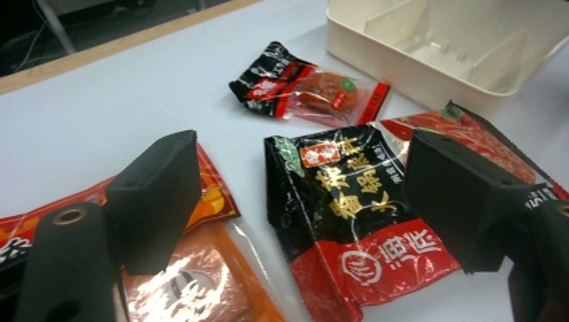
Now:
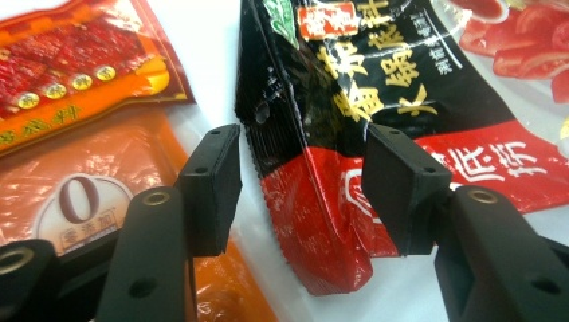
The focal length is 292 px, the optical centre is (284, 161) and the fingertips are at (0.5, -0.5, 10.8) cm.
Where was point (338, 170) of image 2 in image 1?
[337, 253]
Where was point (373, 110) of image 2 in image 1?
[356, 210]
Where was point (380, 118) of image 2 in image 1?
[361, 215]
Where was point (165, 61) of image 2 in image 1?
[220, 190]
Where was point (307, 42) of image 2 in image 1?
[309, 169]
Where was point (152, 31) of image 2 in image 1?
[209, 170]
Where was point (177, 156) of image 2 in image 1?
[235, 252]
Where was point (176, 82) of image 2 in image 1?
[228, 203]
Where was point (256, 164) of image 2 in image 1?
[285, 253]
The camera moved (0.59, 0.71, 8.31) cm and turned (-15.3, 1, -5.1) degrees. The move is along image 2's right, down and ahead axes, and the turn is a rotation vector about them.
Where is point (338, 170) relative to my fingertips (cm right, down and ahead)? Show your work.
Same point in image 1: (337, 253)
Lens distortion: small, but the point shifts too little to triangulate reliably
Depth by eye ~ 12.0 cm
Right of the camera = (x - centre x) * depth / focal length = (338 - 284) * 12.0 / 292 = 2.2 cm
Down from the camera = (y - centre y) * depth / focal length = (170 - 161) * 12.0 / 292 = 0.4 cm
Offset = (right, down, depth) - fingertips = (2.2, 0.4, 12.0) - (0.5, -0.5, 10.8) = (1.7, 0.9, 1.2) cm
Is that point where the fingertips would close? maybe
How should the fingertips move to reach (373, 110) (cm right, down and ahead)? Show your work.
Same point in image 1: (356, 210)
Lens distortion: small
Without the rotation = (356, 210) rotated by (15.3, -1, 5.1) degrees = (349, 137)
Shift in y = 137 - 110 = 27 px
Pixels from centre = 137 - 161 = -24 px
Depth = (focal length * move down - pixels from centre * move ahead) / shift = (292 * 0.71 - (-24) * 8.31) / 27 = (207.32 - (-199.44)) / 27 = 406.76 / 27 = 15.1 cm
Right of the camera = (x - centre x) * depth / focal length = (373 - 284) * 15.1 / 292 = 4.6 cm
Down from the camera = (y - centre y) * depth / focal length = (110 - 161) * 15.1 / 292 = -2.6 cm
Offset = (right, down, depth) - fingertips = (4.6, -2.6, 15.1) - (0.5, -0.5, 10.8) = (4.1, -2.1, 4.3) cm
Is that point where the fingertips would close? no
